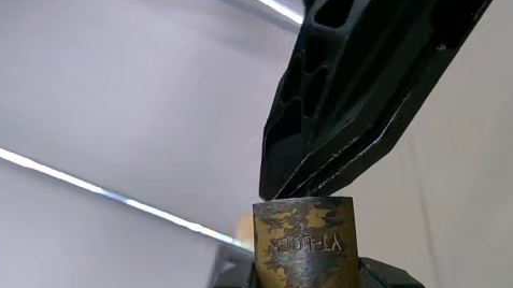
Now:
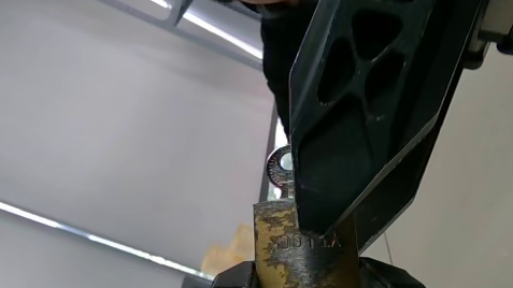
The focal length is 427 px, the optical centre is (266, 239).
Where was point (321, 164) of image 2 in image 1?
moved
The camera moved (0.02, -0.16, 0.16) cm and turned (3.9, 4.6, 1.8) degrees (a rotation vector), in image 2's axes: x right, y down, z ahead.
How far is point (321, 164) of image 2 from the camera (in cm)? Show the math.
Match in image 1: it moved, so can't triangulate
Depth by eye ≈ 8.3 cm
